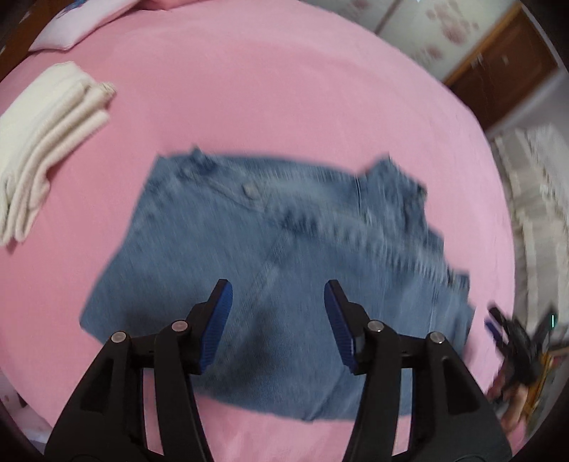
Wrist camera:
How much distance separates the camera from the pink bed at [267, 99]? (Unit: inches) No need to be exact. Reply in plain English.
14 inches or so.

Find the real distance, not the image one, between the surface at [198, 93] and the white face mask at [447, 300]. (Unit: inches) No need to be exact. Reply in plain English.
This image doesn't seem to have a white face mask in it.

